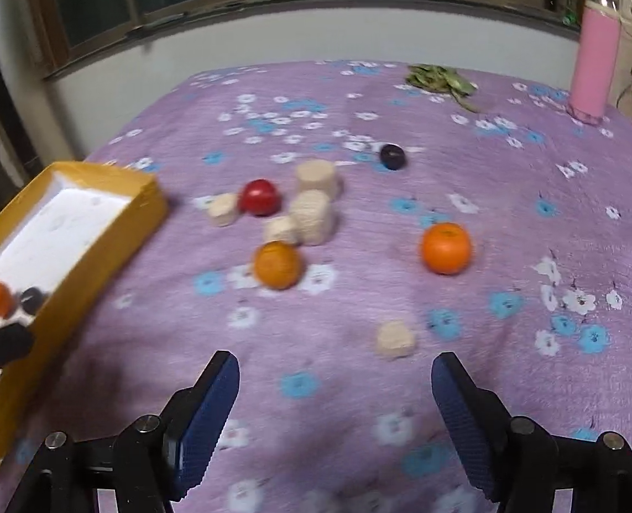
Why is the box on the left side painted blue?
It isn't blue; its sides are yellow.
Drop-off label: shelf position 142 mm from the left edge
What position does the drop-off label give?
142 mm from the left edge
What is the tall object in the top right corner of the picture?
It looks like a pink bottle or tumbler.
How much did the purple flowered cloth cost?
I can't tell what the cloth cost from a photo.
Need depth of pixel (x=277, y=100) from the camera. [millimeters]
450 mm.
camera to pixel (x=170, y=459) distance pls
[millimeters]
64 mm.
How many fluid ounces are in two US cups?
Two US cups hold 16 US fluid ounces.
Tell me the distance between the camera and the dark fruit near (x=393, y=156). [millimeters]
294 mm.
Check which of the purple floral bench near (x=611, y=209) and the point near (x=396, y=339) is farther from the camera.
The purple floral bench.
